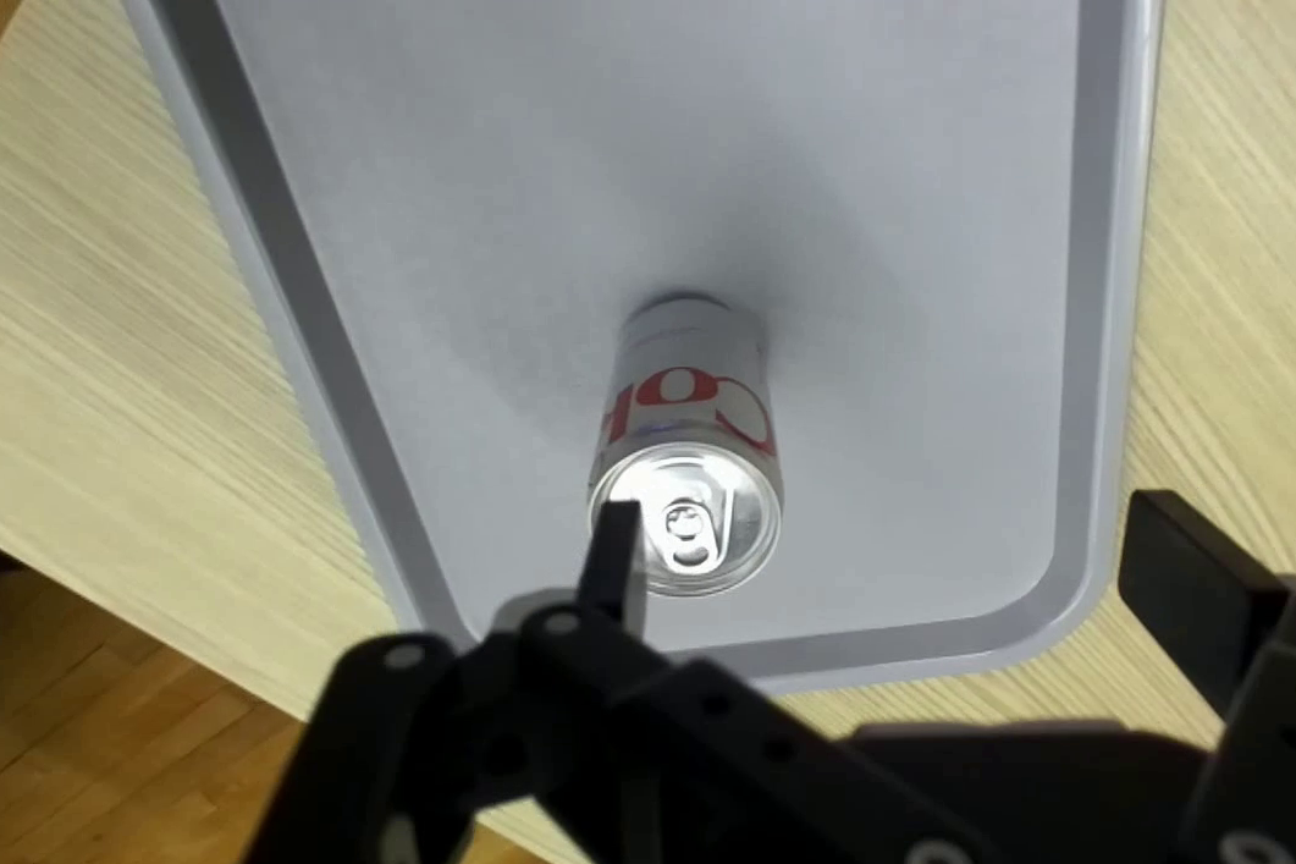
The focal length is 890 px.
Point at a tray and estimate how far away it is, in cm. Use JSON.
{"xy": [927, 306], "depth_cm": 32.9}
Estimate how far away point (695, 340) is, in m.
0.29
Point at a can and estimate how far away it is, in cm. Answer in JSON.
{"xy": [690, 390], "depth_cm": 25.7}
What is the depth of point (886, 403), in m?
0.35
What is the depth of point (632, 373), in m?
0.28
